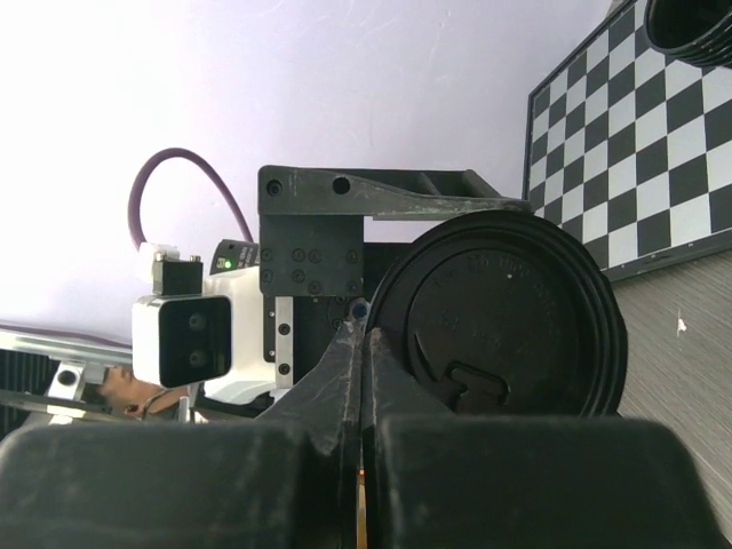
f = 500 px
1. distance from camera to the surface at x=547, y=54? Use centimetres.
67.4 cm
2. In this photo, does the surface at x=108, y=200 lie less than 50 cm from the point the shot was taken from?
No
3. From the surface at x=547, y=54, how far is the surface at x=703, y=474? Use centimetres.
55.0 cm
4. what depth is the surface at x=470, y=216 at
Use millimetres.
157 mm
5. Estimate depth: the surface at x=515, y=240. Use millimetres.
164 mm
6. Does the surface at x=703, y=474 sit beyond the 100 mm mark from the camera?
Yes
